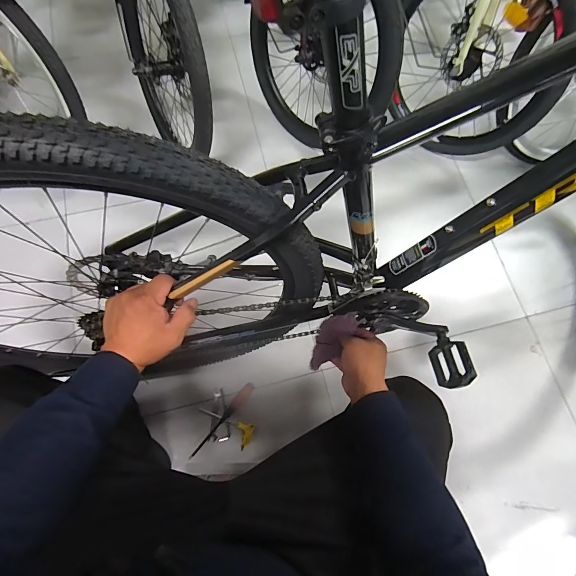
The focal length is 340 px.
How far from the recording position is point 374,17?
2.413ft

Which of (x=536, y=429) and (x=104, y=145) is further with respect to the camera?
(x=536, y=429)

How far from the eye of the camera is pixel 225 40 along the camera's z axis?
3.736 feet

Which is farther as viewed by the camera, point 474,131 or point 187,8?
point 474,131

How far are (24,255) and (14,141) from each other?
100.0 centimetres

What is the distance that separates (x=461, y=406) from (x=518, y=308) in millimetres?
330

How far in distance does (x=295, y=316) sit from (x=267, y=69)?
0.80m

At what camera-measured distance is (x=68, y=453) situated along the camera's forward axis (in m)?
0.33

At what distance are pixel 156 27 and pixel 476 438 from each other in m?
1.25

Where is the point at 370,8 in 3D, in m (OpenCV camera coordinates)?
(0.180, -0.611, 0.740)

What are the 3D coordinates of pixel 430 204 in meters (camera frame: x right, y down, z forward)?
(0.459, -0.269, 1.090)

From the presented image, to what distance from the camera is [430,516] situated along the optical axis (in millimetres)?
347

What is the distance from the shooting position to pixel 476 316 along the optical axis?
92.2 centimetres

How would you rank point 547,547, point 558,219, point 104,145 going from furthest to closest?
point 558,219 → point 547,547 → point 104,145

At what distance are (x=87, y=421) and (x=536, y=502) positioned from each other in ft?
3.24

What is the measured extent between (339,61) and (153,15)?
2.535 feet

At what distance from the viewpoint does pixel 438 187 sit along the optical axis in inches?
41.55

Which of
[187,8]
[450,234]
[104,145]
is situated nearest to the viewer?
[104,145]

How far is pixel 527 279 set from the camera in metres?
0.98

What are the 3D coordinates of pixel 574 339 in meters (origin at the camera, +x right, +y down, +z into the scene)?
(0.777, 0.140, 0.918)

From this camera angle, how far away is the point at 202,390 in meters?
0.85

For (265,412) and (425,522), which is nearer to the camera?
(425,522)

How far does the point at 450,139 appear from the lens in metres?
1.03
